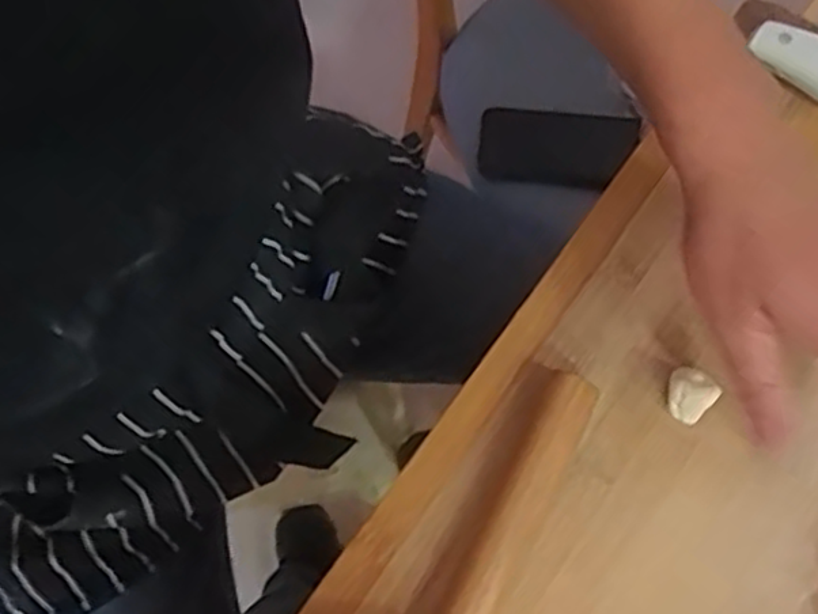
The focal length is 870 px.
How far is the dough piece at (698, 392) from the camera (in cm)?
41.6
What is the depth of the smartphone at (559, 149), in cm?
81.8
